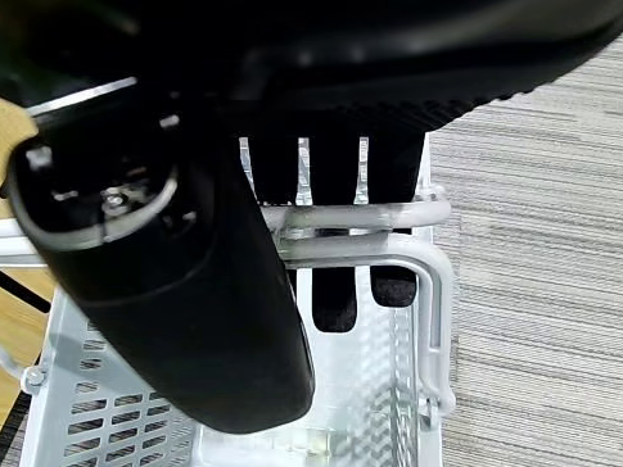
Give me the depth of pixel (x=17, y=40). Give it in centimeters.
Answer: Roughly 5.0 centimeters.
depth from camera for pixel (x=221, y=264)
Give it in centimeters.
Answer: 6.4 centimeters or so.
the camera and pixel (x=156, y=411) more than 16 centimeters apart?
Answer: Yes.
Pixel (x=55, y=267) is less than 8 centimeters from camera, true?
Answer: Yes.
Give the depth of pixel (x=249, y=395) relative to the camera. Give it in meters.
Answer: Looks like 0.085 meters.
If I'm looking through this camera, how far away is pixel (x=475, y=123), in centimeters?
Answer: Around 92.8 centimeters.
